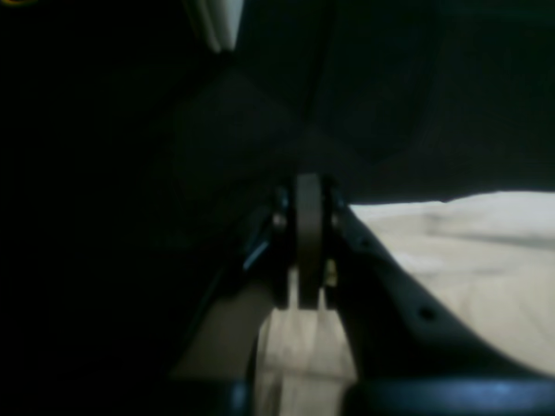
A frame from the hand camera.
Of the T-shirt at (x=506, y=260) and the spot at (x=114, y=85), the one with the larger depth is the spot at (x=114, y=85).
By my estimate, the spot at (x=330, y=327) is 23 centimeters from the camera.
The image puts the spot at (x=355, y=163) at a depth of 25 centimeters.
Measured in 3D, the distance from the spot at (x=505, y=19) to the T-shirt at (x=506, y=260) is 20 centimeters.
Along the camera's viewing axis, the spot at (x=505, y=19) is 25 centimeters out.
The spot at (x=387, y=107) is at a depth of 25 centimeters.
